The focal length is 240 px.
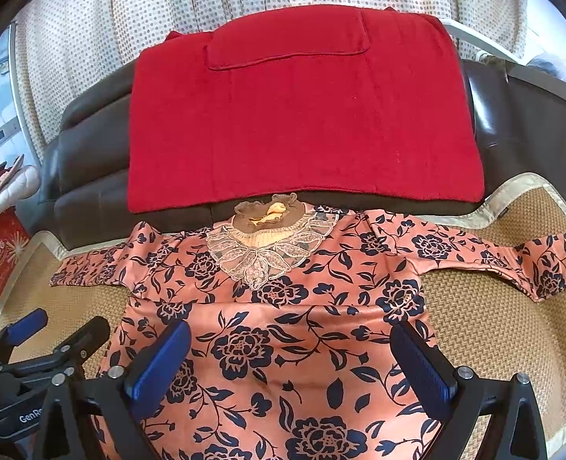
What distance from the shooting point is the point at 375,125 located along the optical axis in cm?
41.6

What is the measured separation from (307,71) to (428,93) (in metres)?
0.260

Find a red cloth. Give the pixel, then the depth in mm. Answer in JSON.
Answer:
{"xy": [304, 115], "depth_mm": 430}

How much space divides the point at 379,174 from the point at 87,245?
828 mm

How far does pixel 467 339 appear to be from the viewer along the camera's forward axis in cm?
22.4

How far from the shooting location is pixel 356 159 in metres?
0.439

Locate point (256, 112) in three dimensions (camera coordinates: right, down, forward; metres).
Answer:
(-0.053, -0.236, 0.438)

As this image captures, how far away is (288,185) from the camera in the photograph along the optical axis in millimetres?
467

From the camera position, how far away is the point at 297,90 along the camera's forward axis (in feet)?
1.376

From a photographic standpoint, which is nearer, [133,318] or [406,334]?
[406,334]

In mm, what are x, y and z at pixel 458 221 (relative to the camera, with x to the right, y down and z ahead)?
(394, -25, 430)

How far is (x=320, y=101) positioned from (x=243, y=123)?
16.0 centimetres

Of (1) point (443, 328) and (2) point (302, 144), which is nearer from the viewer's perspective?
(1) point (443, 328)

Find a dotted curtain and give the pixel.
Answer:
(226, 2)

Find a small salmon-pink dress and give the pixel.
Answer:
(292,325)

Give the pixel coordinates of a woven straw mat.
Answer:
(487, 325)

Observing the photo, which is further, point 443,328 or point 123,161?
point 123,161

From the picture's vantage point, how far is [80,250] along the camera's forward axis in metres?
0.551

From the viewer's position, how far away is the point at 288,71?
411mm

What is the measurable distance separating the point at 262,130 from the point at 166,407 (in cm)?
48.0

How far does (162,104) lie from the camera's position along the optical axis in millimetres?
447
